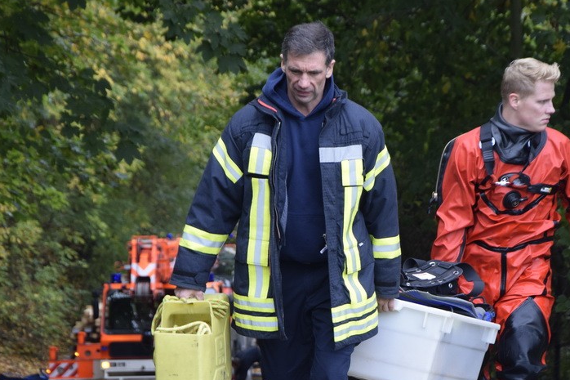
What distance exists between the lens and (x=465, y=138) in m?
10.7

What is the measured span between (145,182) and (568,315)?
3702 centimetres

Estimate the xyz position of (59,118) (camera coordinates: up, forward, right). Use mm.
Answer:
(698, 21833, -2195)

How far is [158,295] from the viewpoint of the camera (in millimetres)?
41494

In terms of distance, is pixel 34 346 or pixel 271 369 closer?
pixel 271 369

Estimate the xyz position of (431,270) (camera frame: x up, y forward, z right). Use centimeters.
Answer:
(-37, 1022, 67)

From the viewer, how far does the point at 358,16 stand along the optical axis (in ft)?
75.0

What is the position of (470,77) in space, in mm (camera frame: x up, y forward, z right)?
(1156, 22972, 1906)

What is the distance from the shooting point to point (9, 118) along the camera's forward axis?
19695 millimetres

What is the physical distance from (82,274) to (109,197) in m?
8.38

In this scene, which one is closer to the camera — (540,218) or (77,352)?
(540,218)

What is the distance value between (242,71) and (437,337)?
35.6 feet

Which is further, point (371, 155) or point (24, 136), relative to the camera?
point (24, 136)

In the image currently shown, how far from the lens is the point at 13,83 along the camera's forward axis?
18.4 metres

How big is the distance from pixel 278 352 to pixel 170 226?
163 feet

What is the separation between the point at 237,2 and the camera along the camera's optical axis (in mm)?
25417

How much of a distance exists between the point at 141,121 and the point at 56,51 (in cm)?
285

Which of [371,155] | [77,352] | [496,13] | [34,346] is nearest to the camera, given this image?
[371,155]

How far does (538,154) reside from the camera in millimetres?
10500

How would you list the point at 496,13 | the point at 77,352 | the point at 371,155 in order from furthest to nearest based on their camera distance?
1. the point at 77,352
2. the point at 496,13
3. the point at 371,155

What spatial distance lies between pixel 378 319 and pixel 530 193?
1266 mm

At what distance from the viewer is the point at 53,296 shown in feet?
182

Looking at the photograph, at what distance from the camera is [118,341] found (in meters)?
40.9
